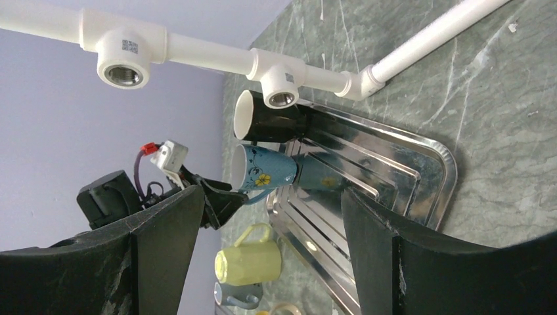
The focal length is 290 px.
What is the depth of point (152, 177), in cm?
80.3
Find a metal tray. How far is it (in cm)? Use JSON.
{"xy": [356, 153], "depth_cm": 40.2}
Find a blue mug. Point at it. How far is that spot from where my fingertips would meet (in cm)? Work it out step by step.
Where the fingertips would meet: pixel (272, 192), depth ≈ 14.9 cm
Blue mug: pixel (263, 168), depth ≈ 47.4 cm
Forward = object depth - fingertip depth = 47.4 - 14.9 = 32.5 cm
Right of the fingertips ≈ -2.7 cm
Down from the fingertips ≈ 0.3 cm
Straight-line distance = √(forward² + right² + down²) = √(32.5² + (-2.7)² + 0.3²) = 32.6 cm
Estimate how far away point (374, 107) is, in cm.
38.3
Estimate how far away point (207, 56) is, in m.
0.28
